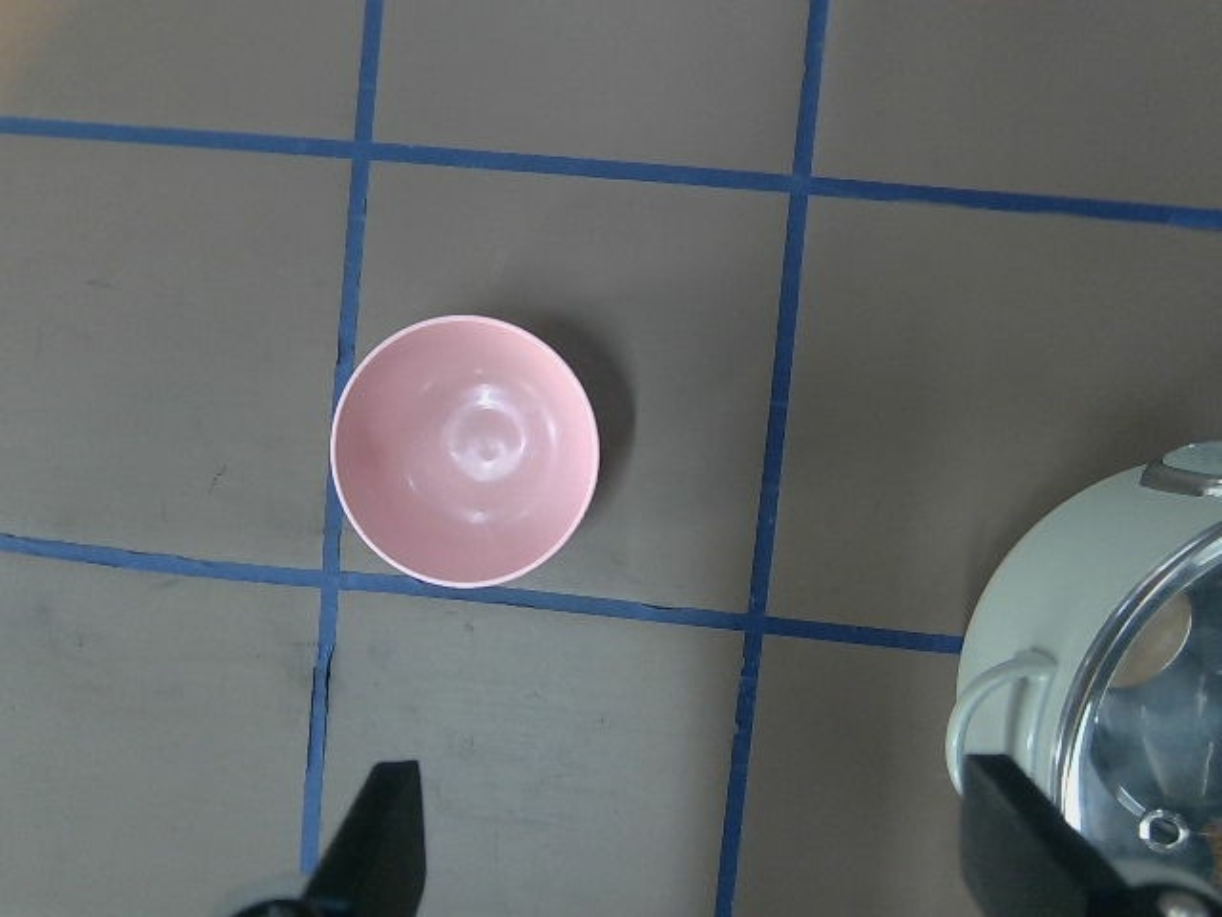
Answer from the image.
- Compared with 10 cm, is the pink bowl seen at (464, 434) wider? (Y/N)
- Y
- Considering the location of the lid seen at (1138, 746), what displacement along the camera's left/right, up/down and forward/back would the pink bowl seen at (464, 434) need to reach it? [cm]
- 34.1 cm right, then 15.5 cm down, then 4.6 cm back
